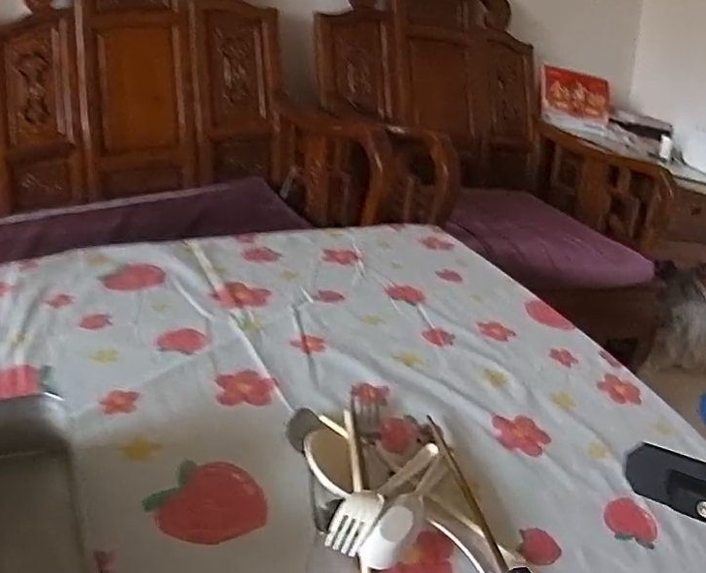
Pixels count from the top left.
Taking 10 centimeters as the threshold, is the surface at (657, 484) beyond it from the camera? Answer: Yes
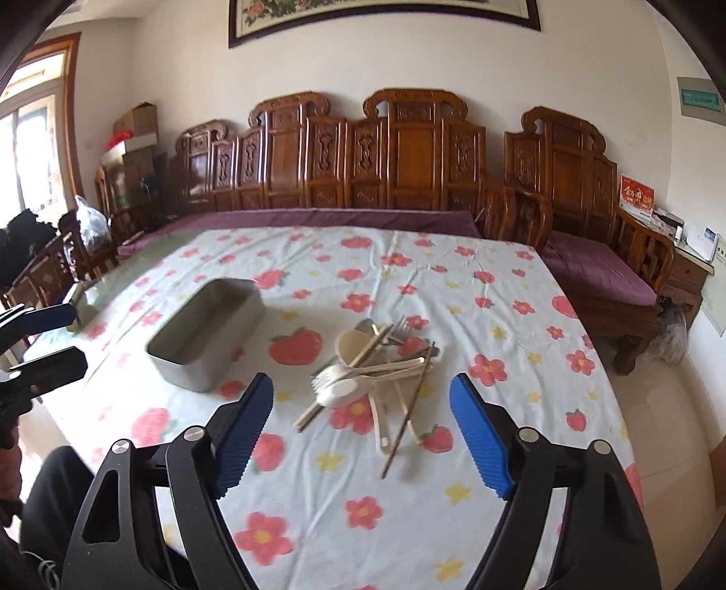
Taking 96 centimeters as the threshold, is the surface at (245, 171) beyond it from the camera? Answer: Yes
